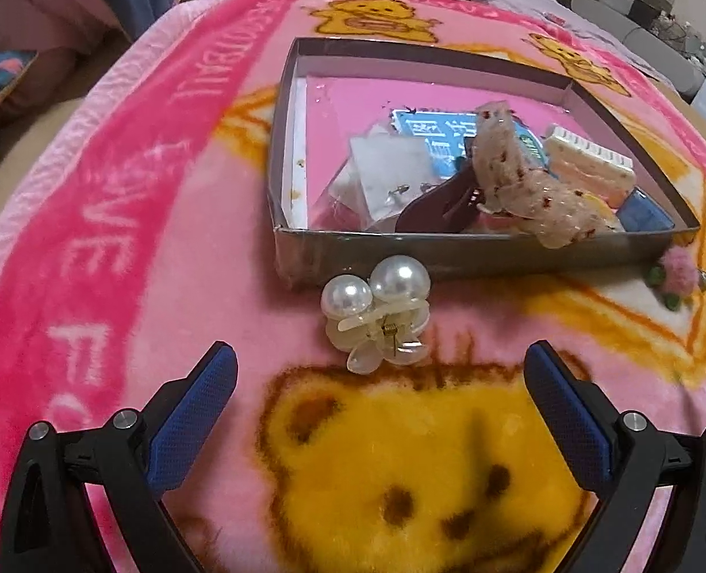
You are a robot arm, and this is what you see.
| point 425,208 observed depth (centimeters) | 16.1 |
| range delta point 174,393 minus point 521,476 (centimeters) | -3.5 |
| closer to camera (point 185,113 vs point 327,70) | point 185,113 |
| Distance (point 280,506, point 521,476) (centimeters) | 9.3 |
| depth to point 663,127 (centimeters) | 35.7 |
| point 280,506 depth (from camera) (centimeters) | 10.7 |
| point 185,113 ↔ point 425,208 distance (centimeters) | 20.7 |
